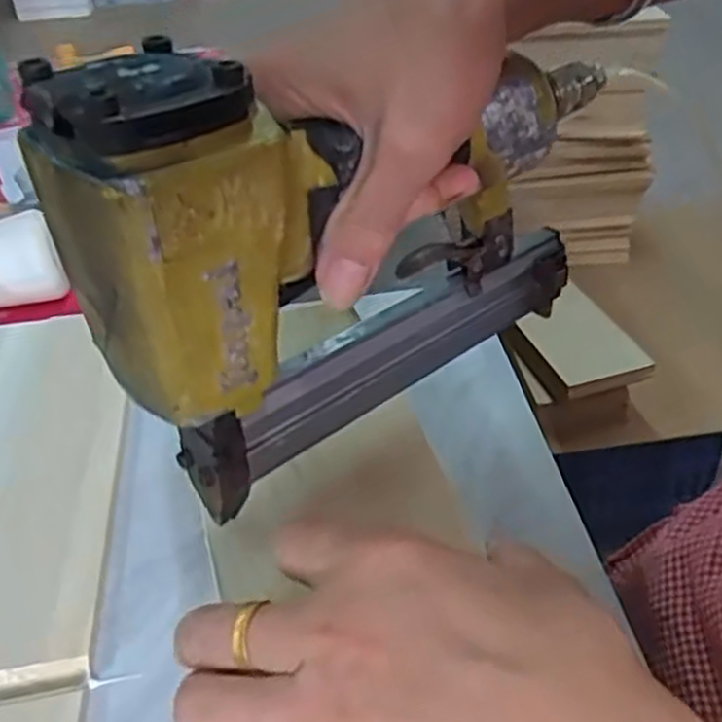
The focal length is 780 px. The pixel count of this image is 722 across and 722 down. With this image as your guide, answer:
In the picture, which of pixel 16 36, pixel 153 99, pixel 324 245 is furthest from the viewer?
pixel 16 36

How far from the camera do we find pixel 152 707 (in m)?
0.326

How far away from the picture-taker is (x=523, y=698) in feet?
0.648

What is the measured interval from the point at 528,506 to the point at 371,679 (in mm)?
199

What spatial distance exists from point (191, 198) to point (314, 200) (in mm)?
58

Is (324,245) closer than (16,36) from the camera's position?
Yes

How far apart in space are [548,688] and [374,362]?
159 millimetres

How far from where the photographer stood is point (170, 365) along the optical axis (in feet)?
0.765

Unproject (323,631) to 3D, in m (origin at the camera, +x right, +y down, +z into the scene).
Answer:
(-0.010, 0.078, 0.227)

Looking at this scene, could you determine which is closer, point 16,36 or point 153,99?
point 153,99

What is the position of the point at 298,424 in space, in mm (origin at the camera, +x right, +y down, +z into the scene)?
(-23, 25, 306)

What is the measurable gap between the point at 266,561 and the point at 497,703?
0.132 meters

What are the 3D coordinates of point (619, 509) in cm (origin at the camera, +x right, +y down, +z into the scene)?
(30.6, 17.4, 89.7)

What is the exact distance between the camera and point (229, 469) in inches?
11.35

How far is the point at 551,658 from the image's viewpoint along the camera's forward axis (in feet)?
0.661

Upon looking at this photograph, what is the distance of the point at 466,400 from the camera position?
17.46 inches

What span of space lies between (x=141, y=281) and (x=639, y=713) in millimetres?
166

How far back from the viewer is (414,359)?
1.125 feet

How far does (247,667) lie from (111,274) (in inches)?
4.80

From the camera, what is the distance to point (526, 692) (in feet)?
0.649

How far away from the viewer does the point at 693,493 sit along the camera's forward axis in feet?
3.063

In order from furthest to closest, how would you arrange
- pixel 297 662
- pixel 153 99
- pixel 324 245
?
pixel 324 245, pixel 297 662, pixel 153 99

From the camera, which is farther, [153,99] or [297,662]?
[297,662]
